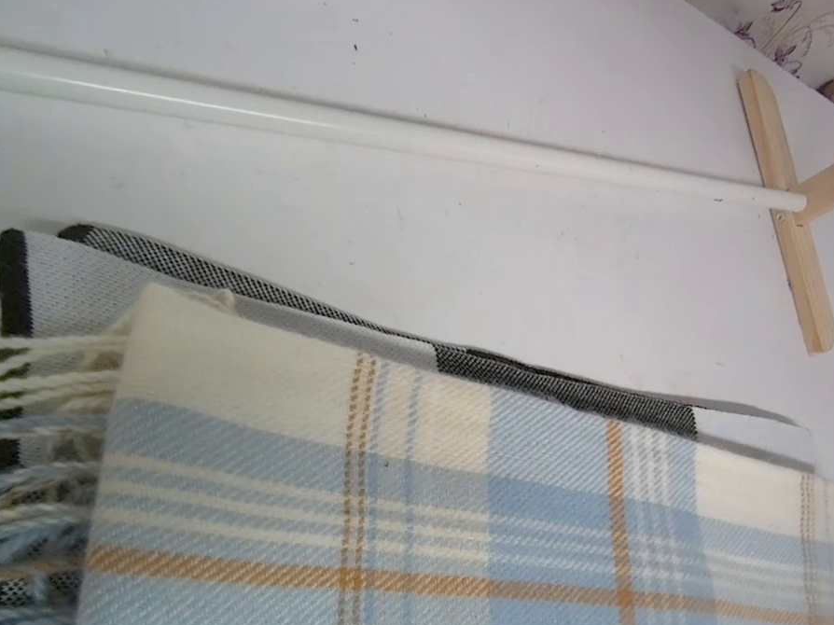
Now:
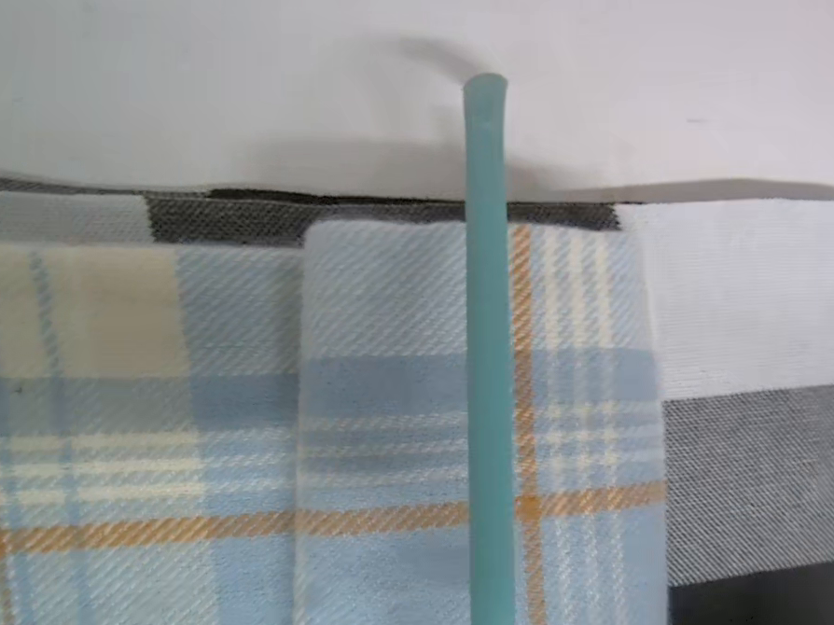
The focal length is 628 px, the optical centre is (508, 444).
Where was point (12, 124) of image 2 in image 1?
[349, 279]
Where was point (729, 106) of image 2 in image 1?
[737, 359]
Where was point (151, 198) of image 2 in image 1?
[437, 347]
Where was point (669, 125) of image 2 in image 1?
[708, 364]
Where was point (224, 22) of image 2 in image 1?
[479, 246]
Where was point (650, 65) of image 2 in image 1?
[698, 326]
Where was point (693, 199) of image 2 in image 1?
[722, 411]
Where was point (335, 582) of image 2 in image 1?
out of view
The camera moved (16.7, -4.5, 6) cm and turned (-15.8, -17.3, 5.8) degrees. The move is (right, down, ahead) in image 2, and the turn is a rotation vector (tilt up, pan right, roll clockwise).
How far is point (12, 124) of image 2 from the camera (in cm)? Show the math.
Same point in image 1: (349, 279)
Lens distortion: small, but non-square pixels can throw off triangulation
Estimated depth ≈ 20.9 cm
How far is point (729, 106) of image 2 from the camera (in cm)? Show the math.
Same point in image 1: (737, 359)
Lens distortion: small, but non-square pixels can throw off triangulation
Estimated depth ≈ 27.8 cm
